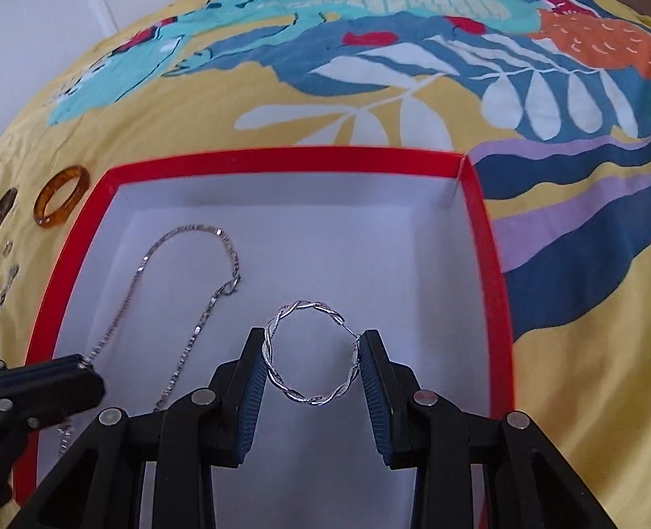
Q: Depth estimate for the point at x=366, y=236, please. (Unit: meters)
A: 0.156
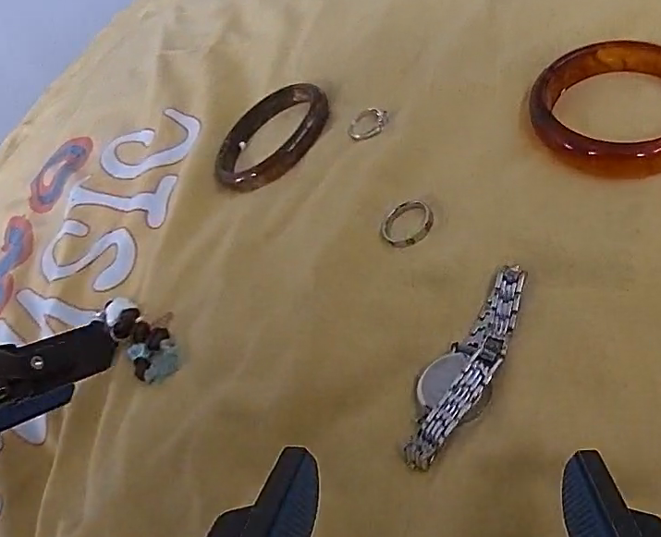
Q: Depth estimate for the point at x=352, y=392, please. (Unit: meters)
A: 0.188
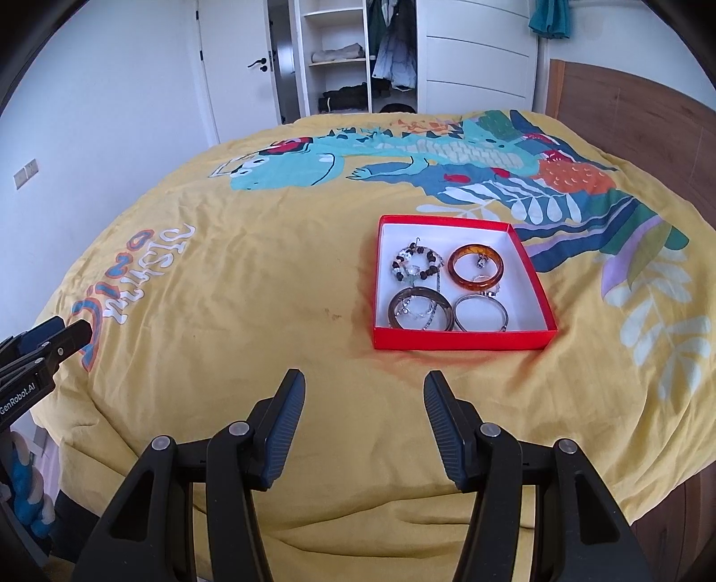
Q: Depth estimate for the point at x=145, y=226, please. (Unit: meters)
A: 0.544
